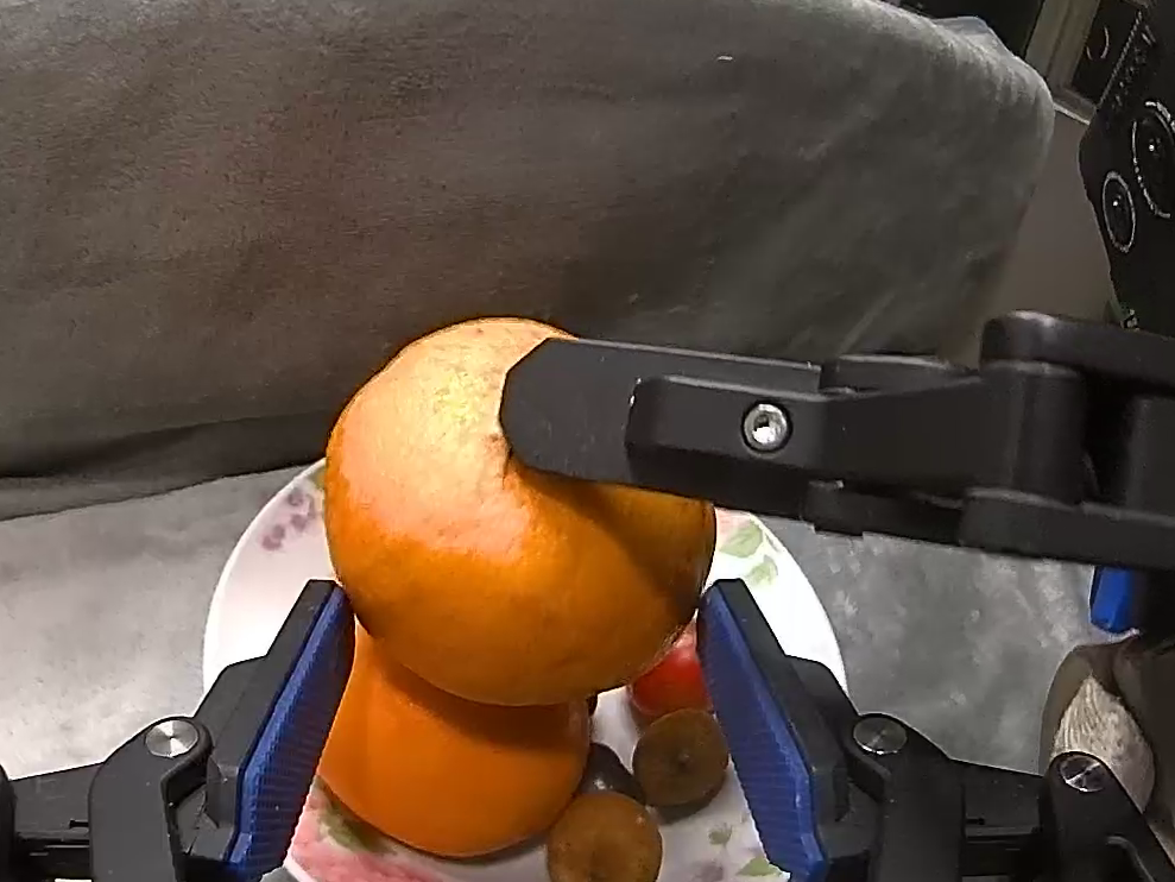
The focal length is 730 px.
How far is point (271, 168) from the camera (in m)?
0.176
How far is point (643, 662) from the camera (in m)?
0.111
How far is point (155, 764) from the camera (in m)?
0.068
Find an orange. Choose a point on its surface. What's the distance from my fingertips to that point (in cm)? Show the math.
Where the fingertips would meet: at (526, 595), depth ≈ 13.1 cm
Orange: at (511, 583), depth ≈ 10.1 cm
Ahead = object depth - fingertip depth = 10.1 - 13.1 = -3.0 cm
Right of the fingertips ≈ -0.2 cm
Down from the fingertips ≈ -1.0 cm
Total distance = √(ahead² + right² + down²) = √((-3.0)² + (-0.2)² + (-1.0)²) = 3.2 cm
